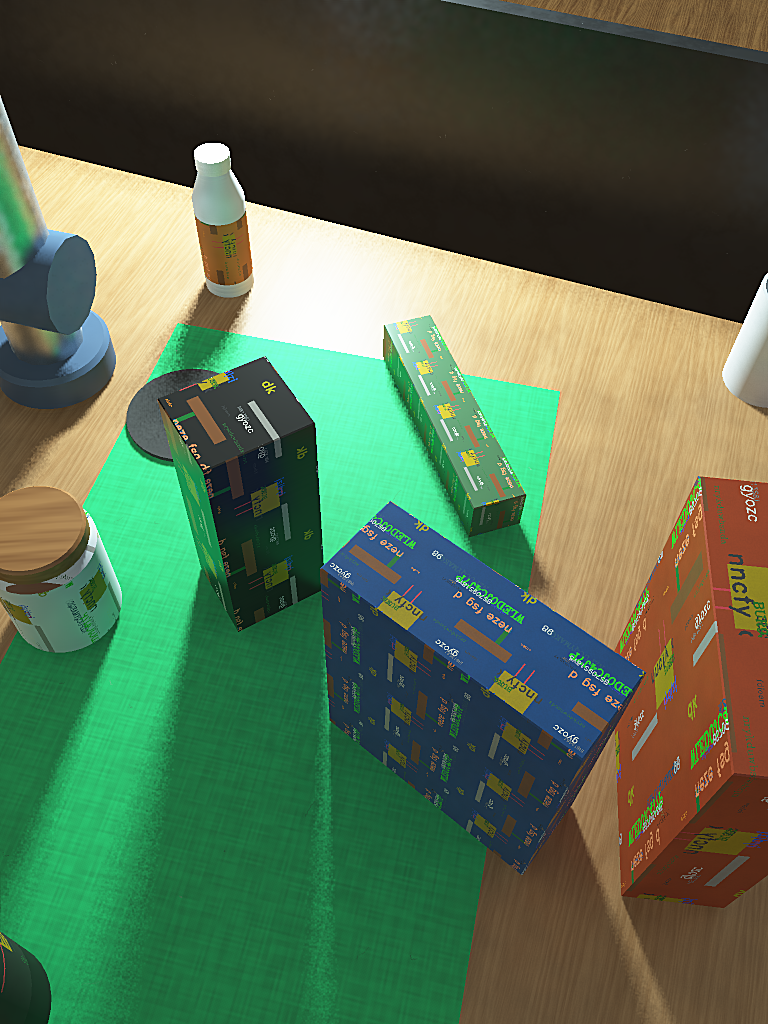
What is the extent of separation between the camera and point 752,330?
779 millimetres

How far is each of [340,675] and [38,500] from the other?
0.233 meters

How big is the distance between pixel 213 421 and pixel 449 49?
527 mm

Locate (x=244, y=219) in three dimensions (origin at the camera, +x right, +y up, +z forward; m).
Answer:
(-0.125, 0.263, 0.837)

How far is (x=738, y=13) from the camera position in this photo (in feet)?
8.925

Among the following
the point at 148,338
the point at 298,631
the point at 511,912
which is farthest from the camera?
the point at 148,338

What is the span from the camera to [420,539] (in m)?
0.493

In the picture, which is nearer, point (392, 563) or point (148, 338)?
point (392, 563)

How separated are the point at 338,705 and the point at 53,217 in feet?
2.074

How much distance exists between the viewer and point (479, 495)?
70.8cm

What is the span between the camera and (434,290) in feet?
2.957

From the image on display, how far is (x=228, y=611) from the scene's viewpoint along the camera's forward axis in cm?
67.9

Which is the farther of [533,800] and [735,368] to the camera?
[735,368]

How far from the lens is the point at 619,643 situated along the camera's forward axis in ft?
2.144

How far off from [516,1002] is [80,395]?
0.572 m

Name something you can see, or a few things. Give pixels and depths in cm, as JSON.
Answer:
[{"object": "jar", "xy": [55, 570], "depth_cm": 59.0}, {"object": "bottle", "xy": [221, 223], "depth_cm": 82.1}]

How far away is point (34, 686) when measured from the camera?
0.651 meters

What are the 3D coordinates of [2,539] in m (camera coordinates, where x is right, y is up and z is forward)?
(-0.244, -0.018, 0.595)
